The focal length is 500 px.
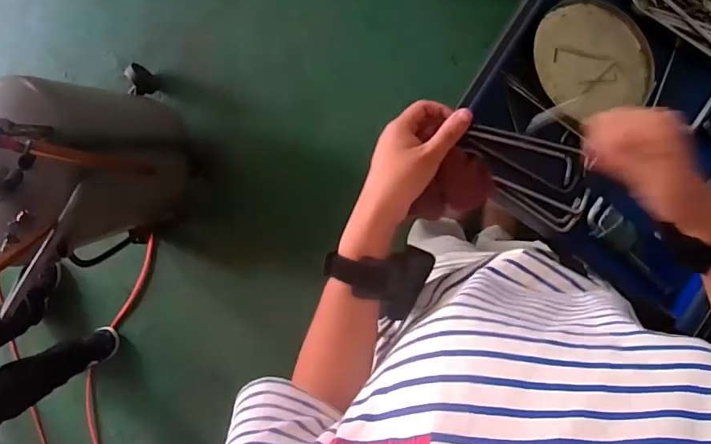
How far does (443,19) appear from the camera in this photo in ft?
4.055

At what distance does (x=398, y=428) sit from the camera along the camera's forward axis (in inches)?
8.63

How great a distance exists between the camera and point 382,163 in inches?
17.14

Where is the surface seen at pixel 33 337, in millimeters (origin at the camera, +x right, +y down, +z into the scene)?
(-1207, 424, 1517)

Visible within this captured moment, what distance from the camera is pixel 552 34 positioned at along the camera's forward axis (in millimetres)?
565

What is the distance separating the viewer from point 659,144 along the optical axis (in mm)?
279

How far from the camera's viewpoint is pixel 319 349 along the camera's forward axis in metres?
0.426

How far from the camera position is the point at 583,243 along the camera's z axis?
0.588 m

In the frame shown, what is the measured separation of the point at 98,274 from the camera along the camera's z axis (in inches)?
58.76

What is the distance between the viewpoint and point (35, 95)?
0.796m

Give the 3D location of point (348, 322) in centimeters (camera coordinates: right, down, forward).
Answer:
(-0.7, 8.7, 42.3)

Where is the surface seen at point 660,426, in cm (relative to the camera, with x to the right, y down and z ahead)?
(14.0, 9.8, 18.5)
